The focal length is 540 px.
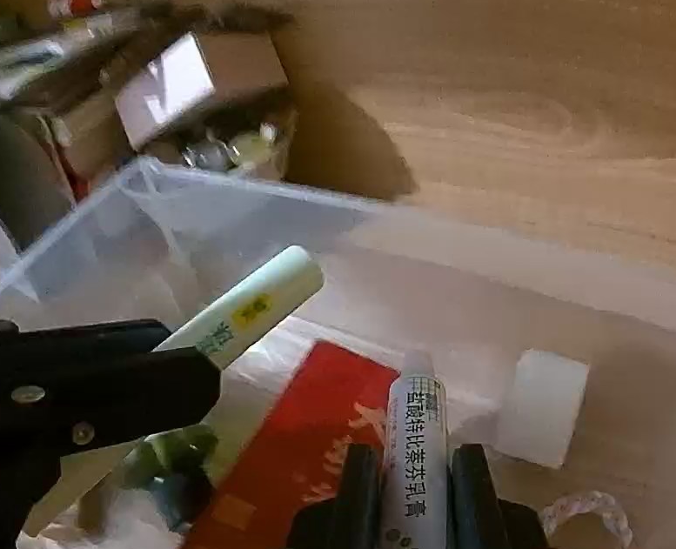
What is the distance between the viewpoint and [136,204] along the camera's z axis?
0.800 ft

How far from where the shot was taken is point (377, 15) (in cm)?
26.8

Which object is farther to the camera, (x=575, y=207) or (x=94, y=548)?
(x=575, y=207)

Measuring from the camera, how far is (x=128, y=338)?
5.19 inches

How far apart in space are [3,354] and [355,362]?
0.427 ft

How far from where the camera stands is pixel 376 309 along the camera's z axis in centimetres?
22.2

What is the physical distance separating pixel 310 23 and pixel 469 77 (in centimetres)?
9.7

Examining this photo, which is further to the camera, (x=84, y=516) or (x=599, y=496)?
(x=84, y=516)

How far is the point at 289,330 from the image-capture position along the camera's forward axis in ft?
0.83

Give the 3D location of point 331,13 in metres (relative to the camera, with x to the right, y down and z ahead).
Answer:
(-0.008, -0.147, 0.278)

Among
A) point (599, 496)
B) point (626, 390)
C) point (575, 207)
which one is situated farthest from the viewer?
point (575, 207)

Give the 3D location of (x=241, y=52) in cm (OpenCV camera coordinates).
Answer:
(-5.6, -12.3, 27.8)

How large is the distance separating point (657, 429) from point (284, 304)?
5.91 inches

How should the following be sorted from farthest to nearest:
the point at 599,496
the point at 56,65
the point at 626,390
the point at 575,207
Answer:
the point at 575,207
the point at 56,65
the point at 626,390
the point at 599,496

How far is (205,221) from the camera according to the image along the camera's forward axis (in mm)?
243

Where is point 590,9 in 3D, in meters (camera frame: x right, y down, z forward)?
(0.114, -0.130, 0.214)

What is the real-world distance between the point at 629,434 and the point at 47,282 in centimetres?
24.7

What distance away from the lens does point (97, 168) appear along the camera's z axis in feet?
0.99

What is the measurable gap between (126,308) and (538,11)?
246 millimetres

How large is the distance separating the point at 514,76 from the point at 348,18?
96mm

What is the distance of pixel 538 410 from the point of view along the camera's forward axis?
161 mm

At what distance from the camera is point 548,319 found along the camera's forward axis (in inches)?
7.03

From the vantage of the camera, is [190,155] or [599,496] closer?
[599,496]
